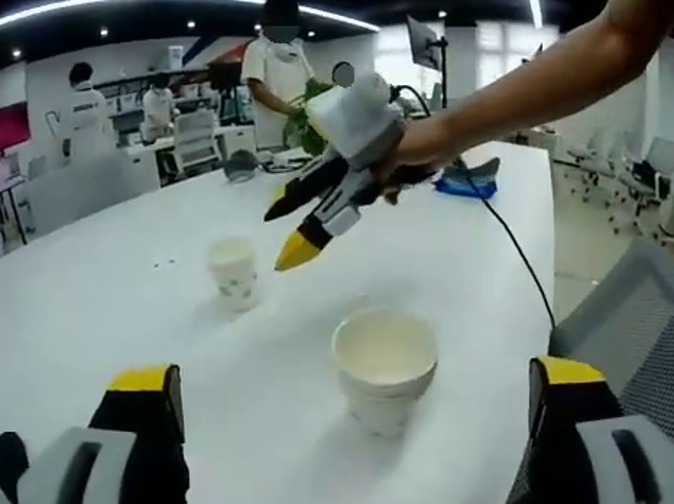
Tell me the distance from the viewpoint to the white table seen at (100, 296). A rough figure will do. About 0.42m.
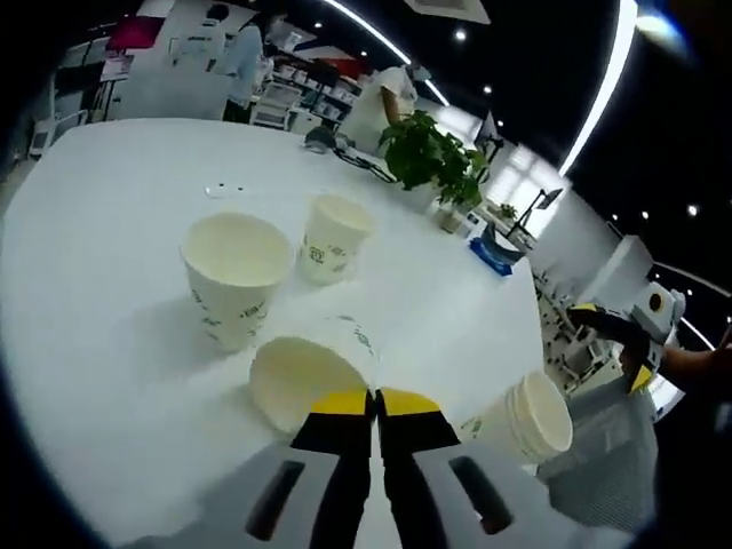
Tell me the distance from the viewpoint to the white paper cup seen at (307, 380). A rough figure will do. About 0.11m.
